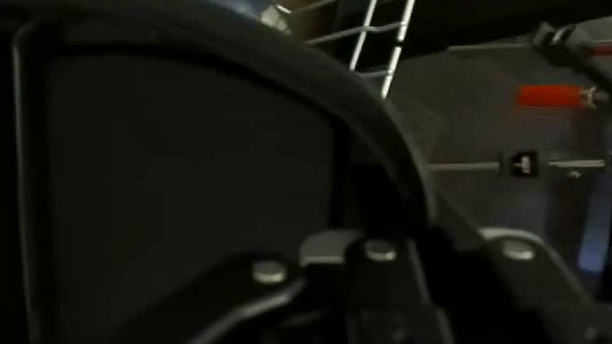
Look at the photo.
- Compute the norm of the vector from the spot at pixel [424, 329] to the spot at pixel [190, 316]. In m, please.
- 0.032 m.
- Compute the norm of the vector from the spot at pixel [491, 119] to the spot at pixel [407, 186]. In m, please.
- 1.474 m.
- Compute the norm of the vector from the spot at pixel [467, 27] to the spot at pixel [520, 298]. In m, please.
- 0.945 m.
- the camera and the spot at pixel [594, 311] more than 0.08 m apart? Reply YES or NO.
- YES.
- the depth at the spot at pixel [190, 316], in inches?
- 4.3 in.
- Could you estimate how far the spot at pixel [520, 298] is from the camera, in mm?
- 112 mm.
